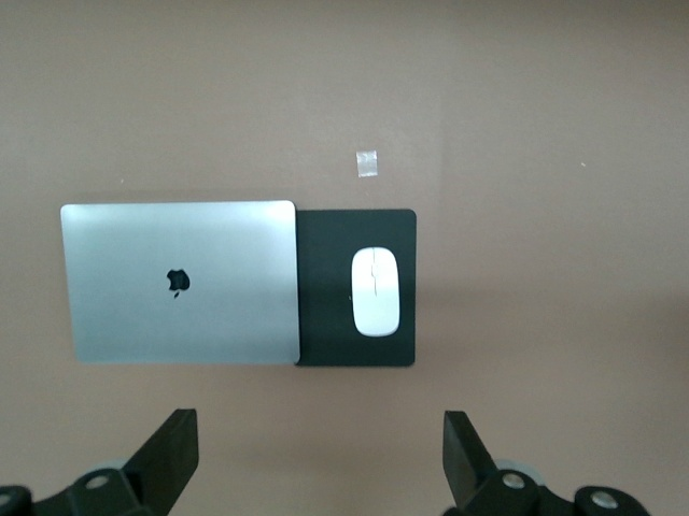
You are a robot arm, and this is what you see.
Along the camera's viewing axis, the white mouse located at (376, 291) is 54 cm out.
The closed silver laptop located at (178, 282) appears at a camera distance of 54 cm.
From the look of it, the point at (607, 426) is 55 cm from the camera.
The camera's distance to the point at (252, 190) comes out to 53 cm.
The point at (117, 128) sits 52 cm from the camera.
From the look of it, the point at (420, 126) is 51 cm from the camera.
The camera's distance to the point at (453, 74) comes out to 50 cm.
